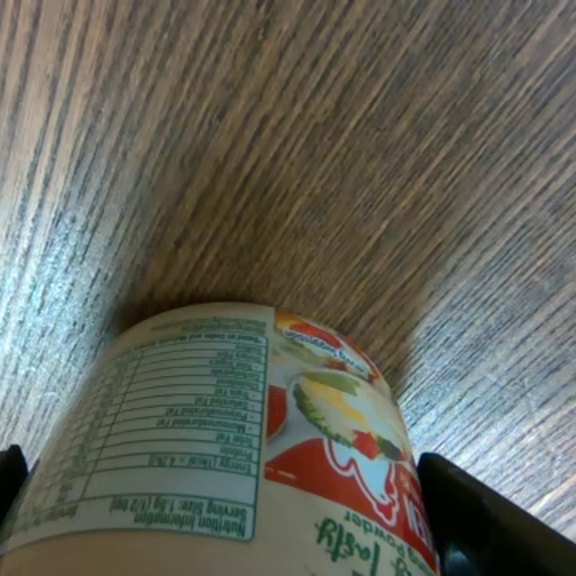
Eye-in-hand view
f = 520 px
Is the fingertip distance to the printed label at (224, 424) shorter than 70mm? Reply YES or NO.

YES

